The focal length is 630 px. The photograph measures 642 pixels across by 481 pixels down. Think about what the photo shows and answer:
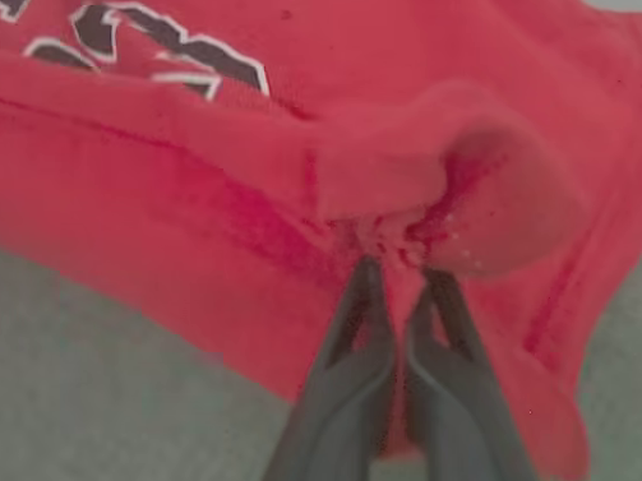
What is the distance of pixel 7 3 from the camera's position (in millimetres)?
259

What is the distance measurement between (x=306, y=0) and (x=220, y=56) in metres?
0.044

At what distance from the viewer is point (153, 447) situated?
0.201 meters

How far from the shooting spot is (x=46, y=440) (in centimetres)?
20.4

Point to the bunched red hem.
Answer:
[451,197]

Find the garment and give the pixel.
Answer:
[144,120]

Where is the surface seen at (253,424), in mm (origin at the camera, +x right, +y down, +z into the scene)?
(-19, 55, 201)

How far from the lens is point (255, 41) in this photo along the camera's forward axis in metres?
0.239

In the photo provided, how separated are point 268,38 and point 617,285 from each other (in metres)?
0.155

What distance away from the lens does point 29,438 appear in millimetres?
204

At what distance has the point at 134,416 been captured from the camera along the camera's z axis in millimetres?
204

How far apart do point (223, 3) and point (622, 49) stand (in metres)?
0.161

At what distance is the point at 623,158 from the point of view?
0.708 feet

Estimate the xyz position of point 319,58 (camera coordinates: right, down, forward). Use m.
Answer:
(0.000, -0.068, 0.232)

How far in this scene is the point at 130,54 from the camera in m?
0.240
